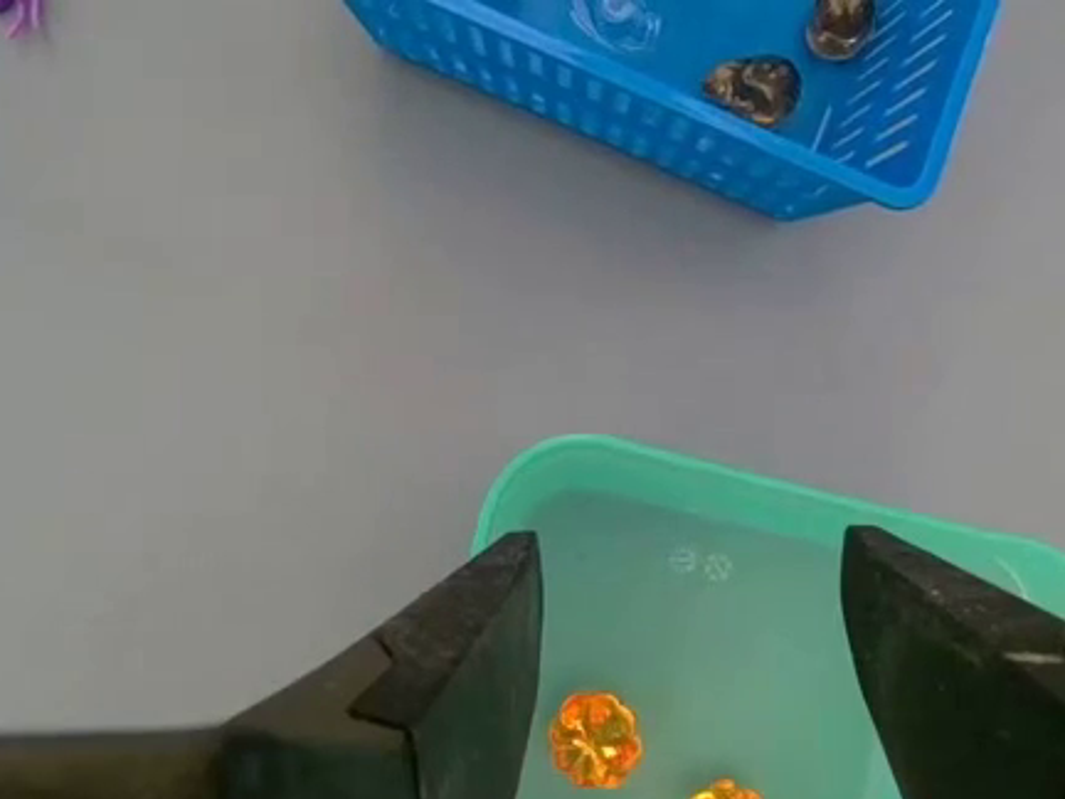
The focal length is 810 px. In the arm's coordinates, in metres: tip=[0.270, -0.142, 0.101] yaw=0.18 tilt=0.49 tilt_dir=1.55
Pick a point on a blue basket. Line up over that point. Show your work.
Blue basket: pixel (597, 62)
Going straight down, the gripper lands at: (611, 565)
Error right in the image ~ -0.009 m
Error up in the image ~ 0.103 m
Image right, in the arm's axes = (cos(yaw), sin(yaw)) = (cos(0.18), sin(0.18)) = (0.984, 0.179)
Image up, in the arm's axes = (-sin(yaw), cos(yaw)) = (-0.179, 0.984)
Move = error right * image right + error up * image up = -0.009 * (0.984, 0.179) + 0.103 * (-0.179, 0.984) = (-0.027, 0.100) m
New position = tip + move = (0.270, -0.142) + (-0.027, 0.100) = (0.243, -0.042) m
Distance to move = sqrt((-0.027)**2 + 0.100**2) = 0.104 m
Lined up before moving (within 0.02 m)? 0.104 >= 0.02, so no
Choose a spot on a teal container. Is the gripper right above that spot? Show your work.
Teal container: pixel (691, 546)
Going straight down, the gripper lands at: (611, 565)
Error right in the image ~ 0.022 m
Error up in the image ~ 0.005 m
Image right, in the arm's axes = (cos(yaw), sin(yaw)) = (cos(0.18), sin(0.18)) = (0.984, 0.179)
Image up, in the arm's axes = (-sin(yaw), cos(yaw)) = (-0.179, 0.984)
Move = error right * image right + error up * image up = 0.022 * (0.984, 0.179) + 0.005 * (-0.179, 0.984) = (0.021, 0.009) m
New position = tip + move = (0.270, -0.142) + (0.021, 0.009) = (0.291, -0.133) m
Distance to move = sqrt(0.021**2 + 0.009**2) = 0.023 m
Lined up (within 0.02 m)? 0.023 >= 0.02, so no
